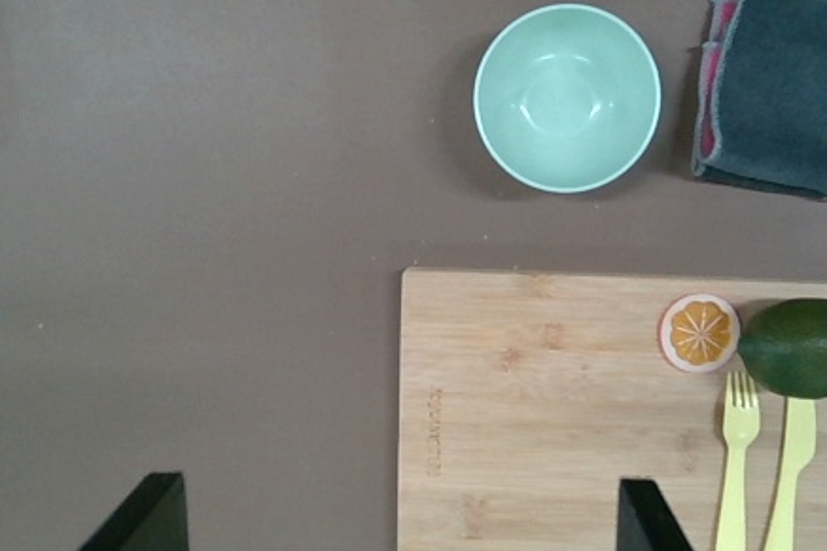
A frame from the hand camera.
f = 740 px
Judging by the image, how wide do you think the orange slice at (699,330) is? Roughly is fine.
2 in or so.
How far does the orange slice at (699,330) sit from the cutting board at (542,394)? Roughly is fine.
Looks like 5 in.
